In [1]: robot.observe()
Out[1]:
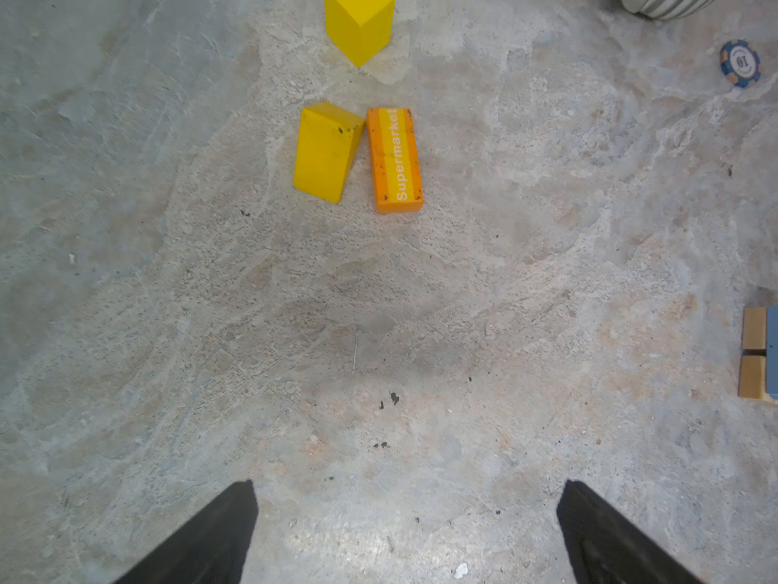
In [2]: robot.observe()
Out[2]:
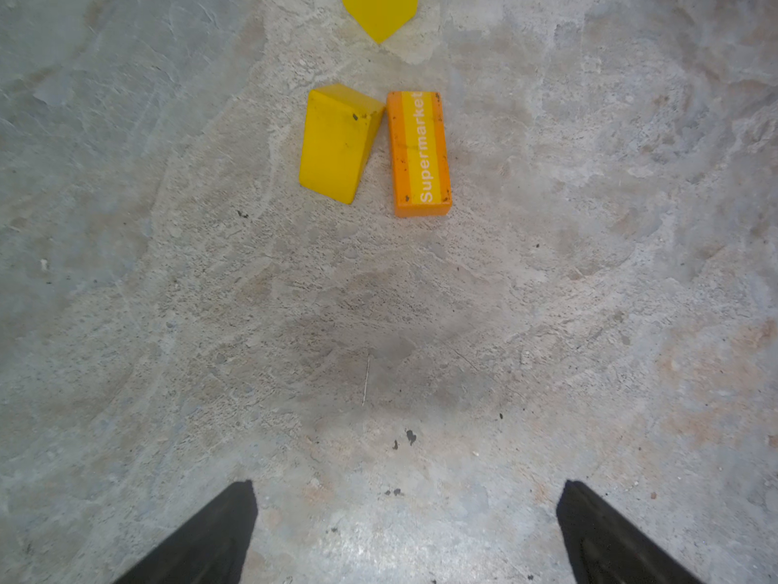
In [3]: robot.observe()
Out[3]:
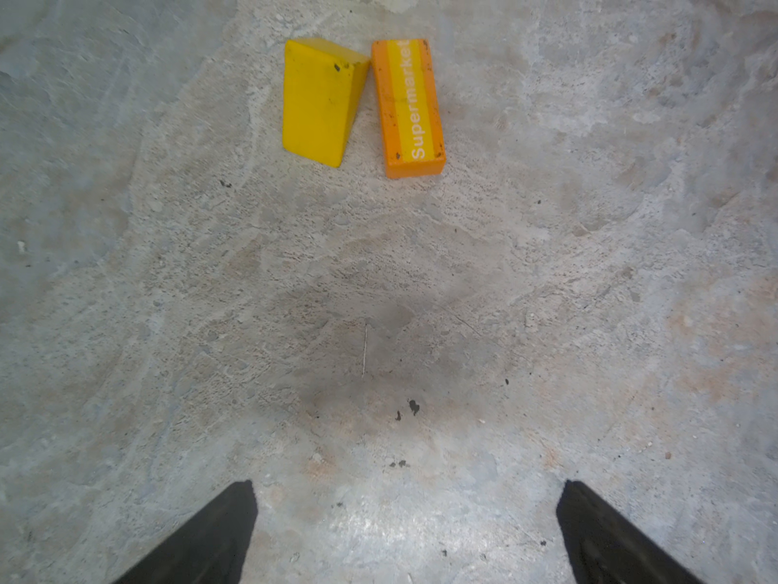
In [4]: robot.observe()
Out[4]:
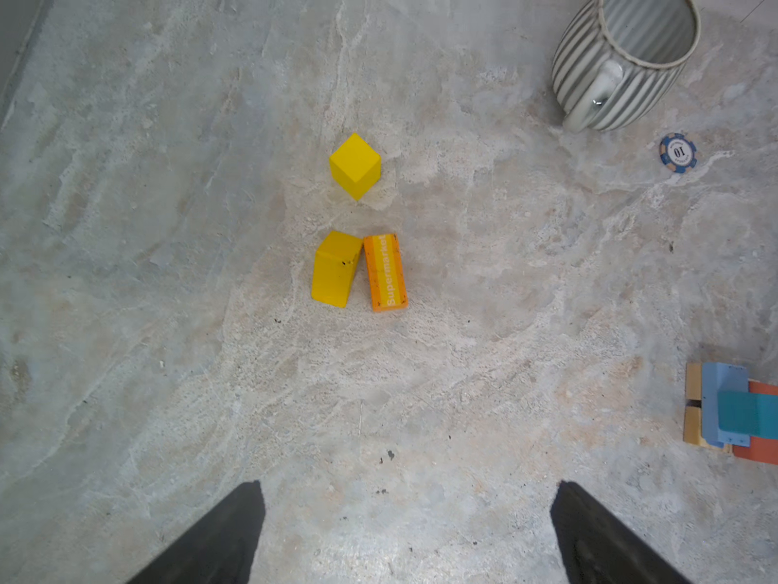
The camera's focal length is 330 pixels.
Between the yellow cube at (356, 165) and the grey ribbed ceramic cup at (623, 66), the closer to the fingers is the yellow cube.
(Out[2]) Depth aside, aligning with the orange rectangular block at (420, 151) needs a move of 0.008 metres right and 0.081 metres up.
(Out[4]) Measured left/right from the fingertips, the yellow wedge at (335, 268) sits 0.054 metres left.
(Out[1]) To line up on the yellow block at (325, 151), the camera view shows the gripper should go up.
